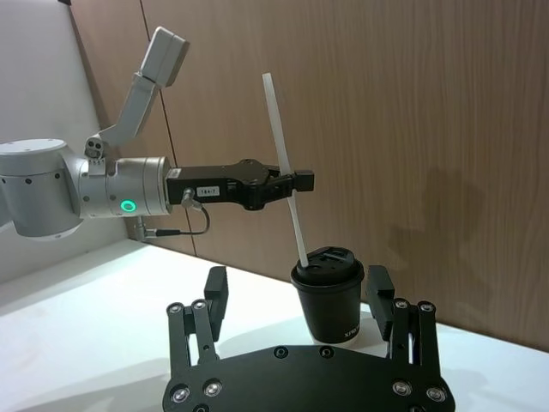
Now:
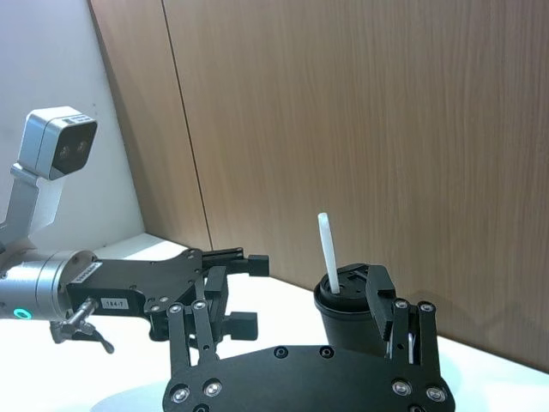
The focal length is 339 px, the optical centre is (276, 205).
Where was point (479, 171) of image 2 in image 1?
[430, 160]
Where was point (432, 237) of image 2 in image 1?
[394, 222]
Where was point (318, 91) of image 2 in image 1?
[290, 94]
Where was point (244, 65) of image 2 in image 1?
[222, 72]
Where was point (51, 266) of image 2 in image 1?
moved
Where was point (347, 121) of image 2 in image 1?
[317, 120]
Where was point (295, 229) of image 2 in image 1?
[273, 224]
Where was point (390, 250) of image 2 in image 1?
[359, 237]
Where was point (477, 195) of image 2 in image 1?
[429, 181]
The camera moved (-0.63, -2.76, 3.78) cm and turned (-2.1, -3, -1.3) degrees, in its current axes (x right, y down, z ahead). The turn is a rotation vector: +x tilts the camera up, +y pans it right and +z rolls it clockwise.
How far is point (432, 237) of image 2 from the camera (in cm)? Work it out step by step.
Same point in image 1: (394, 222)
Lens distortion: small
Corrected for the turn = (394, 222) rotated by (2.1, 3, 1.3) degrees = (414, 213)
Parallax in y = 213 - 237 = -24 px
Pixels from centre = 213 - 205 = 8 px
Depth = (focal length × move down - pixels from centre × move ahead) / parallax = (339 × (-2.76) - 8 × 3.78) / (-24) = (-935.64 - 30.24) / (-24) = -965.88 / (-24) = 40.2 cm
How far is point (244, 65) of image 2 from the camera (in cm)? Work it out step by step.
Same point in image 1: (222, 72)
Lens distortion: small
Corrected for the turn = (222, 72) rotated by (2.1, 3, 1.3) degrees = (243, 57)
Parallax in y = 57 - 65 = -8 px, too small to triangulate
Depth ≈ 51.9 cm
